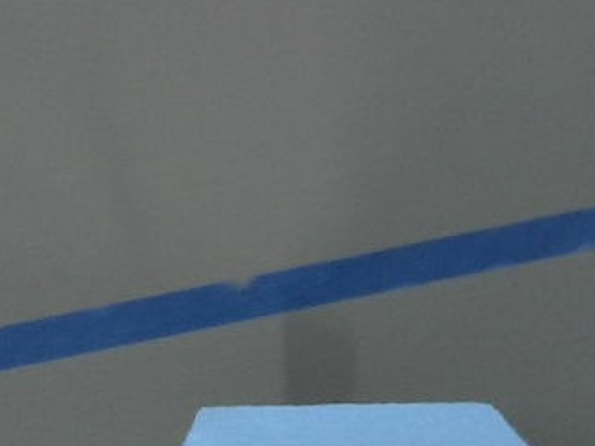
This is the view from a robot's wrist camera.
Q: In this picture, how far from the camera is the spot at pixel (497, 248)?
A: 20.9 centimetres.
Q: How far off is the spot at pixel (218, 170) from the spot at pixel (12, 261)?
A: 5.2 centimetres.
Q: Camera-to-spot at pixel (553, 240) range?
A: 20.9 centimetres.
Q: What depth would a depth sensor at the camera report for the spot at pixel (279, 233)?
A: 20.6 centimetres.
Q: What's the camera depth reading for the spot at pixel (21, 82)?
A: 20.2 centimetres.
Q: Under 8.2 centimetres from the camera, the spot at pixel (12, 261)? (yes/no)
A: No.
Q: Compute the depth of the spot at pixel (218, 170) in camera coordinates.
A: 20.5 centimetres.
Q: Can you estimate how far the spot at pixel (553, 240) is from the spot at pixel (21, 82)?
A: 13.2 centimetres.
